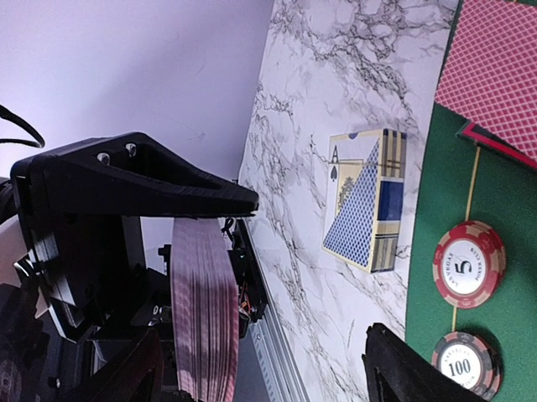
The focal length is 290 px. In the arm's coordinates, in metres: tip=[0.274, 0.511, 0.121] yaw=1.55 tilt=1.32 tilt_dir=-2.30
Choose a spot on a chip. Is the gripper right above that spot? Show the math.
Chip: at (468, 264)
Where the gripper would land: (264, 345)
Gap right in the picture ≈ 0.022 m
Gap up in the picture ≈ 0.023 m
Picture right, in the arm's axes = (cos(yaw), sin(yaw)) = (cos(1.55), sin(1.55)) = (0.021, 1.000)
Picture up, in the arm's axes = (-sin(yaw), cos(yaw)) = (-1.000, 0.021)
Move = gap right × picture right + gap up × picture up = 0.022 × (0.021, 1.000) + 0.023 × (-1.000, 0.021) = (-0.023, 0.022) m
Goal = tip + move = (0.274, 0.511) + (-0.023, 0.022) = (0.251, 0.533) m
Distance to move = √((-0.023)² + 0.022²) = 0.032 m
Lined up (within 0.02 m)? 0.032 ≥ 0.02, so no
